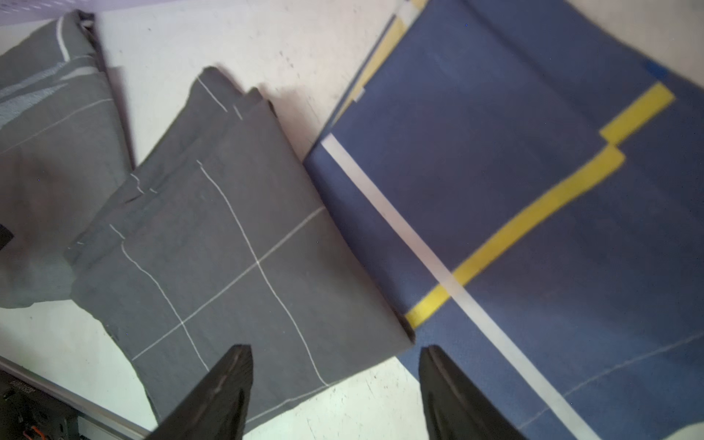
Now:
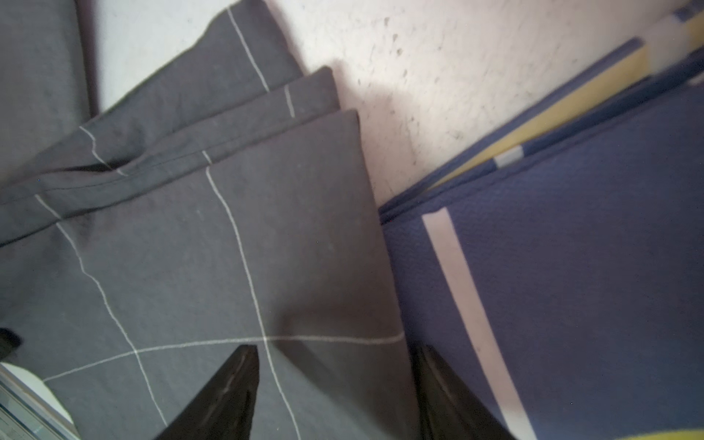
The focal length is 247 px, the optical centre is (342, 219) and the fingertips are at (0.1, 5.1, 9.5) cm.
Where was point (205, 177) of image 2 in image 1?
[201, 171]
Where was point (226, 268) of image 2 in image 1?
[226, 227]
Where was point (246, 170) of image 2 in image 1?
[222, 158]
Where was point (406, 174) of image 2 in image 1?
[316, 129]
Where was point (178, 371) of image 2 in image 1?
[212, 323]
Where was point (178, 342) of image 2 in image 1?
[208, 299]
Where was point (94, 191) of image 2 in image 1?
[139, 211]
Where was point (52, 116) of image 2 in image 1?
[111, 177]
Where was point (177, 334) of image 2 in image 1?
[206, 293]
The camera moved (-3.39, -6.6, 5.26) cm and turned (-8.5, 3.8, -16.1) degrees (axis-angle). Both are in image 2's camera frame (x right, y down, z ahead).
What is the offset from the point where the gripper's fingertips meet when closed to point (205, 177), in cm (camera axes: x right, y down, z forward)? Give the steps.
Match in image 1: (201, 171)
Lens distortion: small
Without the rotation = (201, 171) rotated by (8.5, -3.8, 16.1) degrees = (196, 85)
Disparity in y = 85 − 177 = -92 px
Pixels from centre = 85 − 219 = -134 px
Depth = (focal length × move down − pixels from centre × move ahead) / disparity = (247 × (-6.6) − (-134) × 5.26) / (-92) = (-1630.2 − (-704.84)) / (-92) = -925.36 / (-92) = 10.1 cm
Right of the camera = (x − centre x) × depth / focal length = (205 − 342) × 10.1 / 247 = -5.6 cm
Down from the camera = (y − centre y) × depth / focal length = (177 − 219) × 10.1 / 247 = -1.7 cm
From the fingertips = (right, down, depth) − fingertips = (-5.6, -1.7, 10.1) − (0.1, 5.1, 9.5) = (-5.7, -6.8, 0.6) cm
If I closed now, would that point be between the fingertips? no
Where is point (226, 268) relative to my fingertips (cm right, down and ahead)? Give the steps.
Match in image 1: (226, 227)
Lens distortion: small
Without the rotation = (226, 227) rotated by (8.5, -3.8, 16.1) degrees = (211, 154)
Disparity in y = 154 − 268 = -114 px
Pixels from centre = 154 − 219 = -65 px
Depth = (focal length × move down − pixels from centre × move ahead) / disparity = (247 × (-6.6) − (-65) × 5.26) / (-114) = (-1630.2 − (-341.9)) / (-114) = -1288.3 / (-114) = 11.3 cm
Right of the camera = (x − centre x) × depth / focal length = (226 − 342) × 11.3 / 247 = -5.3 cm
Down from the camera = (y − centre y) × depth / focal length = (268 − 219) × 11.3 / 247 = 2.2 cm
From the fingertips = (right, down, depth) − fingertips = (-5.3, 2.2, 11.3) − (0.1, 5.1, 9.5) = (-5.4, -2.9, 1.8) cm
If I closed now, would that point be between the fingertips? no
